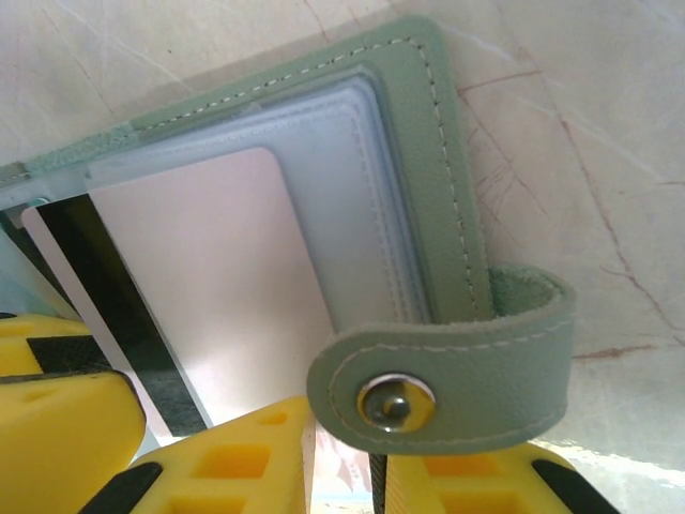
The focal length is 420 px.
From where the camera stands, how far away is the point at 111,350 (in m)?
0.095

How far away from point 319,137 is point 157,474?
0.180 feet

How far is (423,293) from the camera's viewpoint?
7.1cm

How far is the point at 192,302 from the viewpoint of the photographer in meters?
0.083

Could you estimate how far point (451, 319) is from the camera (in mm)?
72

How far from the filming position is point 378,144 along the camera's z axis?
0.063 meters

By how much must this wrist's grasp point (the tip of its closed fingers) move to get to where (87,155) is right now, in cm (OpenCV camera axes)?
(-5.7, -5.8, 0.0)

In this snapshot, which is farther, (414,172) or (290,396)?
(290,396)

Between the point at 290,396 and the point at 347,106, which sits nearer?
the point at 347,106

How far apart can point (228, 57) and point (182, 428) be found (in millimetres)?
84

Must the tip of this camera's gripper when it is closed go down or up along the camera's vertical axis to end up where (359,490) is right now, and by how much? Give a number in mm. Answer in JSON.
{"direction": "down", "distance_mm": 23}

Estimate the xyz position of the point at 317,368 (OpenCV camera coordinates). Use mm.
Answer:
(-2, 13, 51)

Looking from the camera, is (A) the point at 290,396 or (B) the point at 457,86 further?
(A) the point at 290,396

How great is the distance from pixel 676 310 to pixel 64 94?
12.3 centimetres

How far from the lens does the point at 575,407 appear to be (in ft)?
0.264

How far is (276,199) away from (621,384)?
0.069m

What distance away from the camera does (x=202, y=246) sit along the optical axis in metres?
0.077

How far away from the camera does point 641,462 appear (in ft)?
0.265

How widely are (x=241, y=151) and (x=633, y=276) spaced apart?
0.216 feet

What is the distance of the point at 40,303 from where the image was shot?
10.8 centimetres

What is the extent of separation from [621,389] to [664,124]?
0.152ft

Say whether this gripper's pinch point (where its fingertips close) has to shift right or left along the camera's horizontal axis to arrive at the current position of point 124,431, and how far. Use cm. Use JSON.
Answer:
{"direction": "left", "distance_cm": 4.8}

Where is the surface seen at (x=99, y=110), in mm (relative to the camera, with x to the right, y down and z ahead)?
(-50, -31, 88)

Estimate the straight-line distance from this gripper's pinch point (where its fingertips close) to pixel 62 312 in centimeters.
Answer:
7.6

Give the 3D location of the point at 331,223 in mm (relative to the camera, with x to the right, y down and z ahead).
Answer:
(-1, -6, 67)
